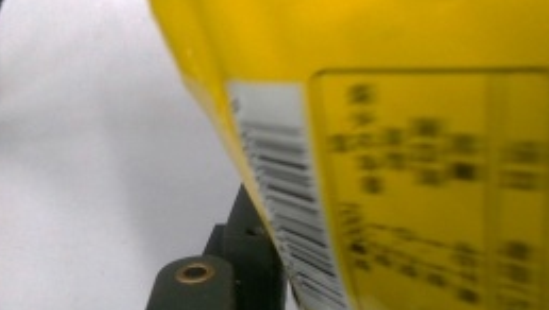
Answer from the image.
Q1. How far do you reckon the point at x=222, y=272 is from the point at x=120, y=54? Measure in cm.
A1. 18.5 centimeters

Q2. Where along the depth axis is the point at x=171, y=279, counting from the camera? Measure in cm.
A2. 7.7 centimeters

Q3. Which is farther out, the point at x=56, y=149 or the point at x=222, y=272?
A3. The point at x=56, y=149

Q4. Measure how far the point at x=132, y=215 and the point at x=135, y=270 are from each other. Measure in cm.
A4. 2.3 centimeters

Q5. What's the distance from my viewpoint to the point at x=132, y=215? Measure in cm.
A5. 17.9 centimeters

